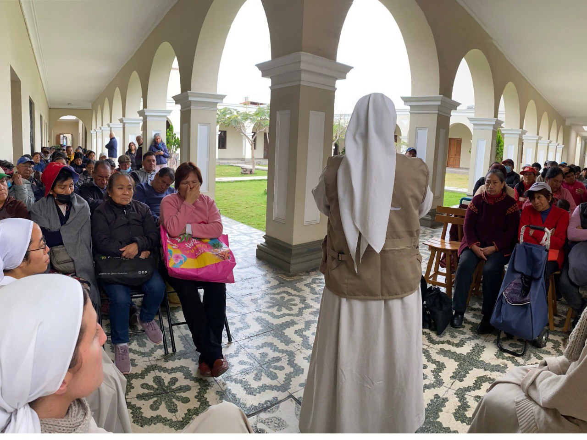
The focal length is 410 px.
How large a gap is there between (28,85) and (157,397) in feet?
33.9

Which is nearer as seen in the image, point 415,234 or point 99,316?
point 415,234

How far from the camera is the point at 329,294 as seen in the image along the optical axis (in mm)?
2234

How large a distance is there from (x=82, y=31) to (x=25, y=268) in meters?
11.0

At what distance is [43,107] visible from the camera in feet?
61.6

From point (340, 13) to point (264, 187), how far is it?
13762 mm

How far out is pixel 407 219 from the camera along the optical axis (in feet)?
7.06

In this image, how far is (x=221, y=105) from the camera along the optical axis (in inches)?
1225

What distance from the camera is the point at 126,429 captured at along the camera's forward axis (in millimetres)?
1793

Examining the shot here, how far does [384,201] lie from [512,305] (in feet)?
7.07

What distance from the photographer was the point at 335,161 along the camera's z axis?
218 centimetres

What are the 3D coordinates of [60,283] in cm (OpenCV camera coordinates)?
(-60, 16, 105)

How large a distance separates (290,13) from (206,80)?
10.7 ft

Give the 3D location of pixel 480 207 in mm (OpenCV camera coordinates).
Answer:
(1883, -127, 4094)

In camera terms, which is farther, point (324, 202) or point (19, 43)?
point (19, 43)

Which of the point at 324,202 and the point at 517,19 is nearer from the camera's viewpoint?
the point at 324,202

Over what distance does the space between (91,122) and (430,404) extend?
29.3 m

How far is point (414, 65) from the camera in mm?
8266

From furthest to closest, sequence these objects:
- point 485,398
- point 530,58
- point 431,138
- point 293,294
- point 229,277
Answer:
1. point 530,58
2. point 431,138
3. point 293,294
4. point 229,277
5. point 485,398

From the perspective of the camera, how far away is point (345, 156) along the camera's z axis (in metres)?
2.05

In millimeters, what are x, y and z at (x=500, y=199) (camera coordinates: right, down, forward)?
(2044, -201, 4020)

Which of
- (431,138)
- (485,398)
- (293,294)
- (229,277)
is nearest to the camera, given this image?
(485,398)

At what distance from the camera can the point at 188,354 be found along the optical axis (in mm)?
3301
